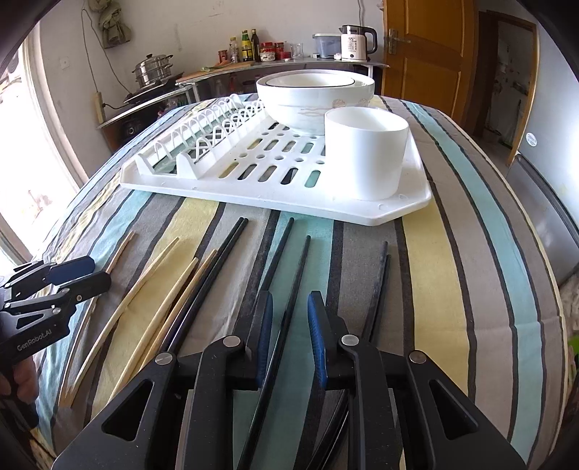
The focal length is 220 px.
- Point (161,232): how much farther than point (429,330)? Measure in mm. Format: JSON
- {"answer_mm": 71}
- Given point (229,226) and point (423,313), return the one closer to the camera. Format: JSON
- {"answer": "point (423,313)"}
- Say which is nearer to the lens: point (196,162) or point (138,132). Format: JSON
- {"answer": "point (196,162)"}
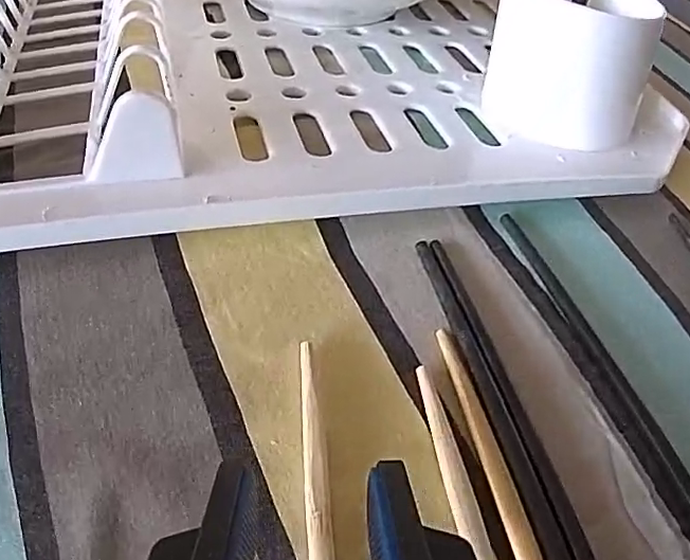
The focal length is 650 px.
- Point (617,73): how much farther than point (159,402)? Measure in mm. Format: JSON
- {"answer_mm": 67}
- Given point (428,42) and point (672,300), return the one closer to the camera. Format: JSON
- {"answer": "point (672,300)"}
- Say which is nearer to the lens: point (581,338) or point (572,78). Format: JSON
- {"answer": "point (581,338)"}
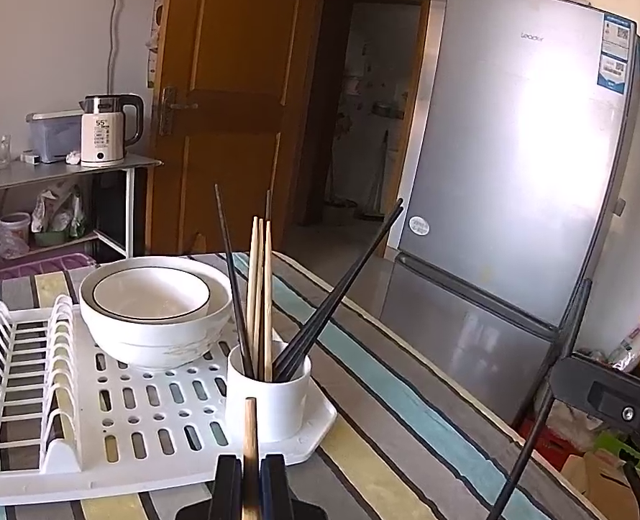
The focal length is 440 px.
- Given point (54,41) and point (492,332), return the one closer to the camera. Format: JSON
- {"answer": "point (492,332)"}
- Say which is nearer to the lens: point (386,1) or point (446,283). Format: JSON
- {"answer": "point (446,283)"}
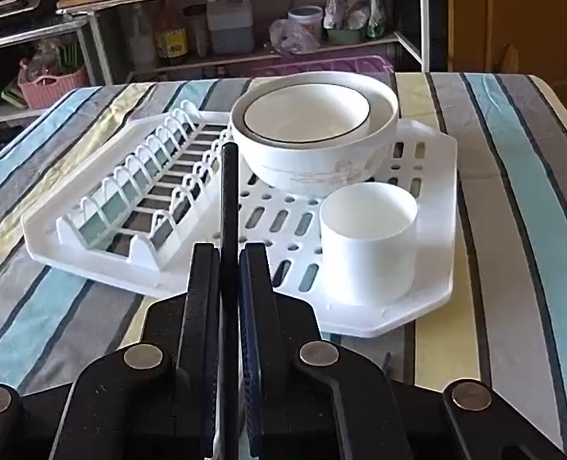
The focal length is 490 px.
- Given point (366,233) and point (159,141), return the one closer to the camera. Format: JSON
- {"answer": "point (366,233)"}
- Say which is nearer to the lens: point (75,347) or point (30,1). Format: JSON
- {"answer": "point (75,347)"}
